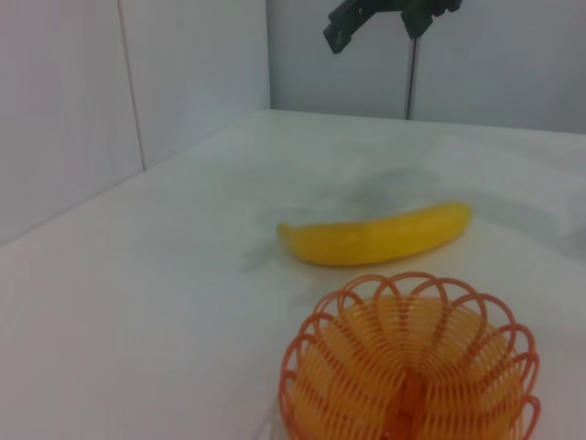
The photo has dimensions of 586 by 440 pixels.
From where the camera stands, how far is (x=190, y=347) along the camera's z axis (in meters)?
0.385

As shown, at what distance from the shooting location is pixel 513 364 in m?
0.311

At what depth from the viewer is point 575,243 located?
0.508 meters

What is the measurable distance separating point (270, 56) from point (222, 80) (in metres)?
0.165

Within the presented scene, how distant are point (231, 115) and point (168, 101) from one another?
17.1 cm

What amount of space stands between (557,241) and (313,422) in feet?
1.079

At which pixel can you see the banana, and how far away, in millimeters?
(377, 235), 469 millimeters

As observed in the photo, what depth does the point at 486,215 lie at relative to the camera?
1.856 feet

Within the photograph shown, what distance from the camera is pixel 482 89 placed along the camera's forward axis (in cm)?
86.5

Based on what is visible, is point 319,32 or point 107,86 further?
point 319,32

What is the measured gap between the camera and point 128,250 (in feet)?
1.699

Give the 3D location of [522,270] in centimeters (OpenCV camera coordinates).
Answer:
(19.5, 4.0, 46.6)

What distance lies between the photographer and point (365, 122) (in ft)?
2.932

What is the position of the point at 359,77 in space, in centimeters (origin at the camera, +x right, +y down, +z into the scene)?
(12.1, -24.2, 93.3)

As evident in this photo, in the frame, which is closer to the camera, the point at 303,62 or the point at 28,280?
the point at 28,280

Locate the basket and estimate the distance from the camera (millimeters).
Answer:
(410, 366), 337 millimeters

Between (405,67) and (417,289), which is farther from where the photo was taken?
(405,67)

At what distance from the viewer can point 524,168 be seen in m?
0.687

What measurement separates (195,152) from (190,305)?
1.265 ft
